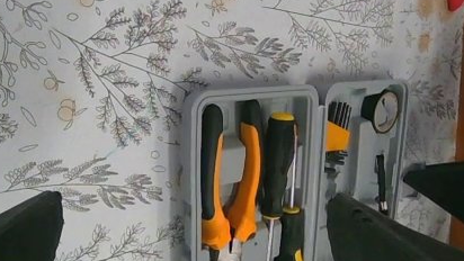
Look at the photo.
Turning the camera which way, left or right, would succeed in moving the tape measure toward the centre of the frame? right
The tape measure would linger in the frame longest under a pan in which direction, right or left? right
